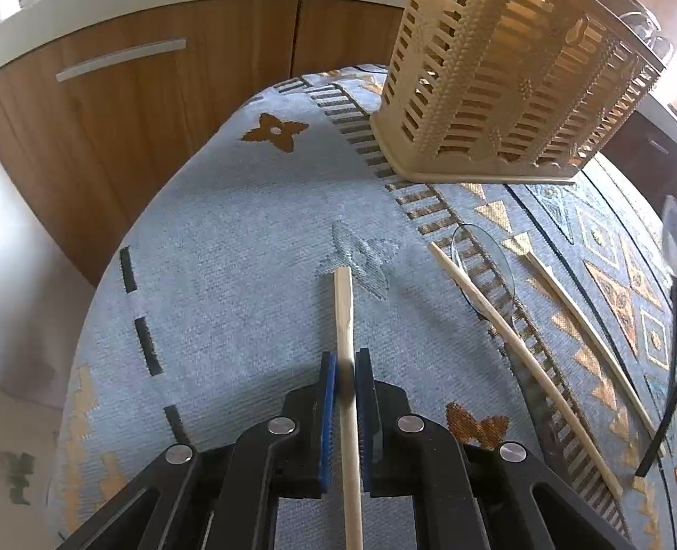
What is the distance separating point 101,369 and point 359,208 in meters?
0.148

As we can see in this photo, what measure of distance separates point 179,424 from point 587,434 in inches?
7.98

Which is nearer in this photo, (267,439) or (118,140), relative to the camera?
(267,439)

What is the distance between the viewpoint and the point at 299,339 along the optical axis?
132 mm

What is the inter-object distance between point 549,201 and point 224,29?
31.2 cm

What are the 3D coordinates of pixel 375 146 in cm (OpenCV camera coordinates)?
(2.3, -8.1, 19.5)

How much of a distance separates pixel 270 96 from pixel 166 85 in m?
0.121

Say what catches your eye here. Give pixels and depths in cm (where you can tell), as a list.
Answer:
- black spoon [676, 388]
- wooden chopstick [344, 312]: 13.7 cm
- blue patterned tablecloth [240, 259]: 14.5 cm
- tan slotted basket [507, 83]: 12.7 cm

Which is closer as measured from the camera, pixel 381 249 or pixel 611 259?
pixel 381 249

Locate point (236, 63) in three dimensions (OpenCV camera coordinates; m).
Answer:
(-0.100, -0.206, 0.260)

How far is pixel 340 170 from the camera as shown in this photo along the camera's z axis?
180 mm

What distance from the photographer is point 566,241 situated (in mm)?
189

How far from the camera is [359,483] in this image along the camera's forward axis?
10.8 cm

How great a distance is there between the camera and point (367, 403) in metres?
0.089

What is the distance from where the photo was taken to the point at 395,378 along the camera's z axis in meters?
0.130

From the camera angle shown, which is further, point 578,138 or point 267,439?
point 578,138

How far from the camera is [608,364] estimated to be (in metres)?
0.148

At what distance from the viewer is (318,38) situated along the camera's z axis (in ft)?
0.843
